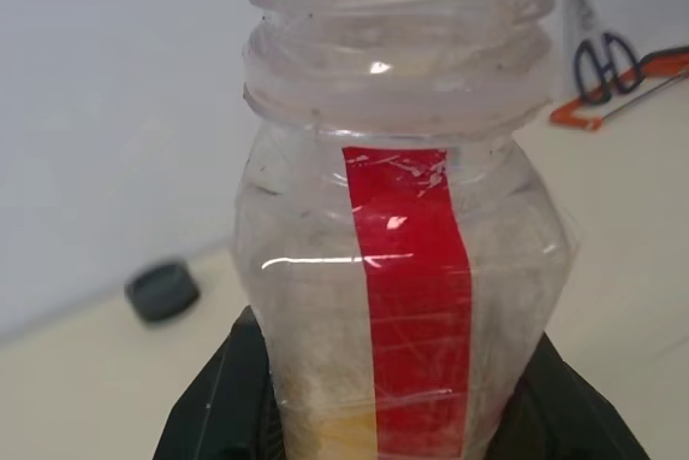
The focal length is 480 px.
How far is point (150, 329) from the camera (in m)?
0.421
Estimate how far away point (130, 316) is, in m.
0.450
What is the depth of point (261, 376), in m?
0.066
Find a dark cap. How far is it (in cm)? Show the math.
Position in the image: (165, 292)
Edges: (132, 307), (191, 275)
Span in the image = sqrt((191 - 132)^2 + (307 - 275)^2) = 67 px
True span ≈ 5.8 cm
Distance from the camera = focal length * true span / span in the image = 480 * 5.8 / 67 = 41.6 cm
